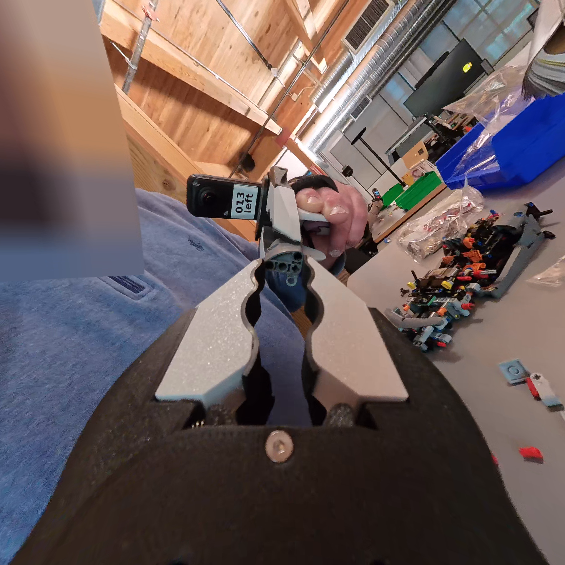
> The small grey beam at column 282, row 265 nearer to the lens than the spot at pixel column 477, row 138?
Yes.
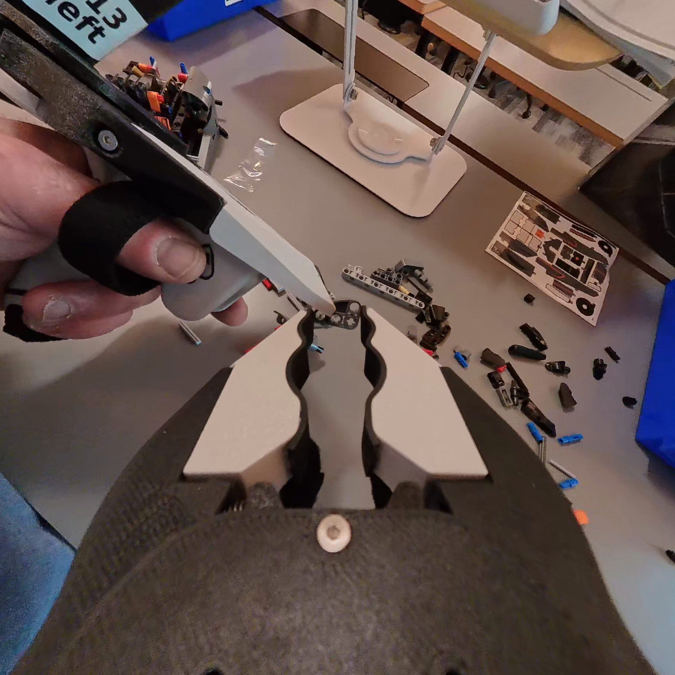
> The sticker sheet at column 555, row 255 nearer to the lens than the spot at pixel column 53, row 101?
No.
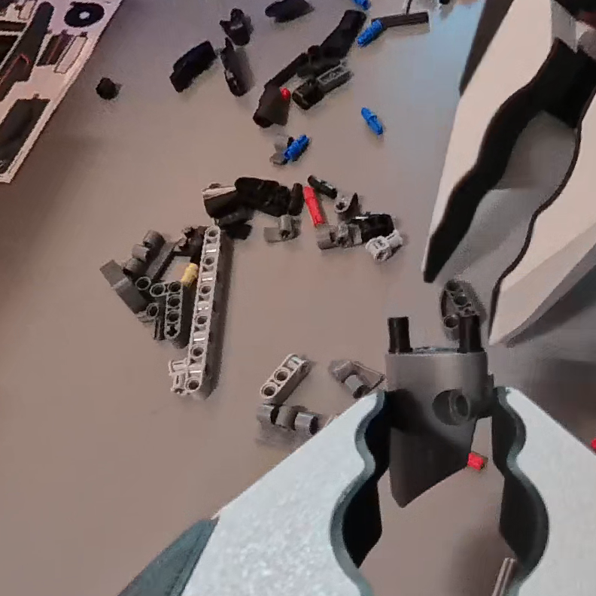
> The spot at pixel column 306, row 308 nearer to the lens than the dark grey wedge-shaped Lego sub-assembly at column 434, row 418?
No.
